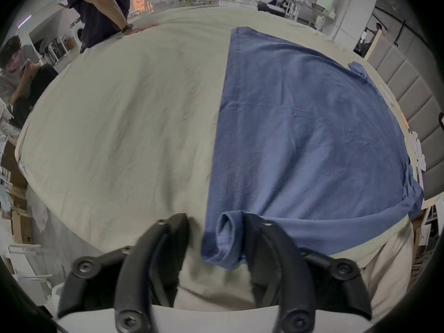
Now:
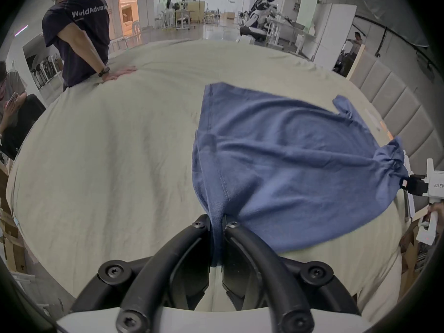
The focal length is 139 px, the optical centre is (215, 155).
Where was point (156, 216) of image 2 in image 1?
[187, 101]
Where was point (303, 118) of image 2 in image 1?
[321, 64]
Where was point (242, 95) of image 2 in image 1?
[265, 37]
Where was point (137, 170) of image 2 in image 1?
[169, 72]
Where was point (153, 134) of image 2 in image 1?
[186, 52]
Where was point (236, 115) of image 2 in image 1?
[261, 47]
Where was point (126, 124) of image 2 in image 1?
[157, 49]
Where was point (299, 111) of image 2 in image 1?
[317, 58]
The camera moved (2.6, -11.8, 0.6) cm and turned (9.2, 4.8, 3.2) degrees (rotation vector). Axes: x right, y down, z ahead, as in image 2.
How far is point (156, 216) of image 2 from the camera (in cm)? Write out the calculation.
In image 1: (187, 101)
Lens distortion: too large to triangulate
Depth ≈ 15.9 cm
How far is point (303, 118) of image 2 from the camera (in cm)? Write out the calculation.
In image 1: (321, 64)
Lens distortion: too large to triangulate
Depth ≈ 28.6 cm
